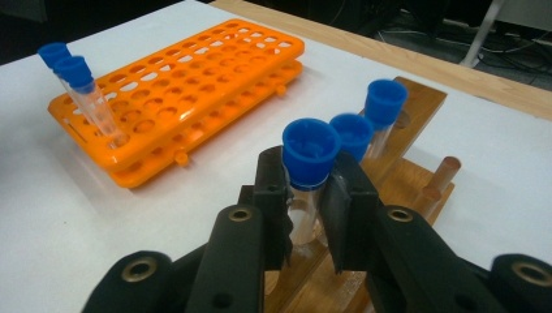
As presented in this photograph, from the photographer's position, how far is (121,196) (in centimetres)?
24.4

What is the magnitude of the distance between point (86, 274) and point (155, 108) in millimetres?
137

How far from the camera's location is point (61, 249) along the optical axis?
0.695ft

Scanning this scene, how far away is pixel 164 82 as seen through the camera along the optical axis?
0.282m

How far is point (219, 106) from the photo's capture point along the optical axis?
0.859ft

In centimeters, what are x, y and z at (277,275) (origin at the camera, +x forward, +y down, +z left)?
(9.6, 4.1, -0.1)

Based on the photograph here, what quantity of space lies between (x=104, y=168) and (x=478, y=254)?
0.904 ft

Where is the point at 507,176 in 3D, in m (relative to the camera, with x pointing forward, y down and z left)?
(0.238, 0.018, -0.196)

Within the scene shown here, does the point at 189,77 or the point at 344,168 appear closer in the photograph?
the point at 344,168

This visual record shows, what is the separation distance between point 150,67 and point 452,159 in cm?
28.6

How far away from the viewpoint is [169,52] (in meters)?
0.323

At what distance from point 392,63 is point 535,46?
180.0cm

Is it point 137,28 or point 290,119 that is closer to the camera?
point 290,119

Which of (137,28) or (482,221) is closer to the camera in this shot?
(482,221)

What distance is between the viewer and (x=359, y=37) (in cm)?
47.0

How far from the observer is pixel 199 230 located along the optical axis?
21.8 cm

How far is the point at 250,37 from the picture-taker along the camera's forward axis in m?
0.335
